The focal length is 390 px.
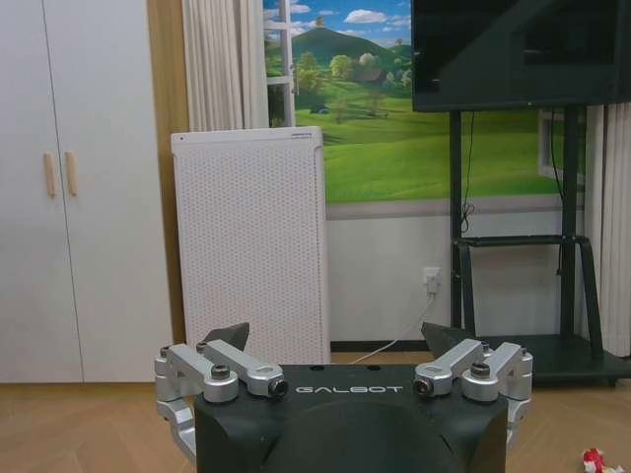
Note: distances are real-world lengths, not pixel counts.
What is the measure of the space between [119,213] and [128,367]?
0.626 m

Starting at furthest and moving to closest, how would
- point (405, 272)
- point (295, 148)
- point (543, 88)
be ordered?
point (405, 272)
point (543, 88)
point (295, 148)

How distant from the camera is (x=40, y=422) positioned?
58.01 inches

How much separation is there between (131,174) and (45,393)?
3.476 ft

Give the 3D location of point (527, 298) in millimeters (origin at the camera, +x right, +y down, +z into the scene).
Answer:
(1052, 273, 1924)

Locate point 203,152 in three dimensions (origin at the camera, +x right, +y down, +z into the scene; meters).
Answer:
(-0.413, -0.333, 1.416)

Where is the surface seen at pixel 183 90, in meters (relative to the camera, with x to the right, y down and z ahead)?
(-0.593, -0.685, 1.724)

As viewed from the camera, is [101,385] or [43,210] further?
[101,385]

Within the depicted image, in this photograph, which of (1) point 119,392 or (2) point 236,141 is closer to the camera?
(2) point 236,141

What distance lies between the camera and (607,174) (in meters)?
1.698

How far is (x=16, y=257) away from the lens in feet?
5.096

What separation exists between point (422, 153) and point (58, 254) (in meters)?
1.650

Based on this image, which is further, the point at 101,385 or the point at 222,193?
the point at 101,385

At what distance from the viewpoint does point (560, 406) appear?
4.692ft

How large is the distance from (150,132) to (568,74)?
1.681 metres

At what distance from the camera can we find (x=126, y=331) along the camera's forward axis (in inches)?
61.41

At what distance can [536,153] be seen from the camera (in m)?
1.836

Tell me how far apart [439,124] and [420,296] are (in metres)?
0.845

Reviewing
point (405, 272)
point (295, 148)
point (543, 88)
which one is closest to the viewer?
point (295, 148)

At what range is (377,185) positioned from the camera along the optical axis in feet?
6.270

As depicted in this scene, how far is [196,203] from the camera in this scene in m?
1.444

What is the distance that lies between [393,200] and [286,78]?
2.600ft

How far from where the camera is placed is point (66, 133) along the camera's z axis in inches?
58.18
